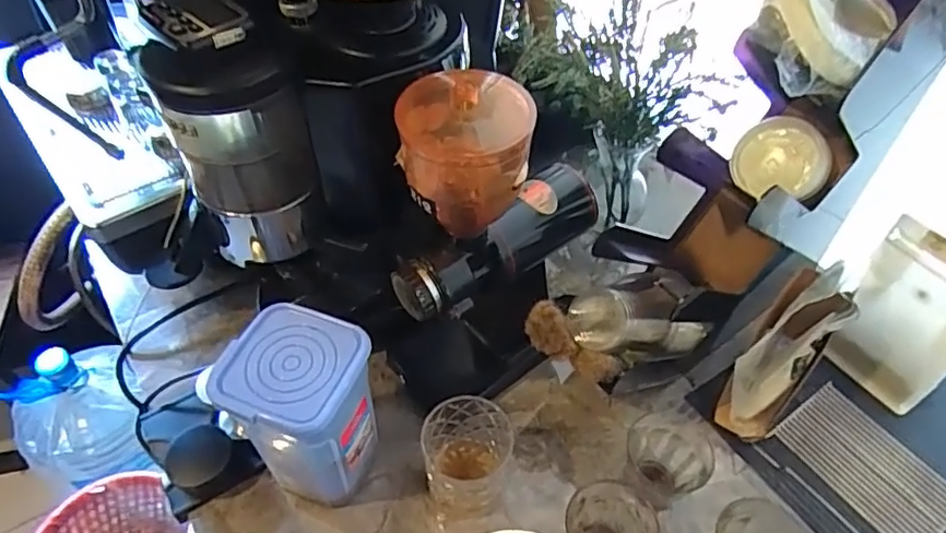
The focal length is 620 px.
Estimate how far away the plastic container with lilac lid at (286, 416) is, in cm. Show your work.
Edge pixels: (232, 340), (366, 474)
Physical size ≈ 17.5 cm
Apparent size = √((366 - 232)² + (474 - 340)²) = 190 px
Depth = focal length · physical size / apparent size = 620 · 17.5 / 190 = 57.1 cm
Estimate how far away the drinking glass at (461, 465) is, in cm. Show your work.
Edge pixels: (466, 394), (465, 519)
Physical size ≈ 11.9 cm
Apparent size = √((466 - 465)² + (519 - 394)²) = 125 px
Depth = focal length · physical size / apparent size = 620 · 11.9 / 125 = 59.0 cm
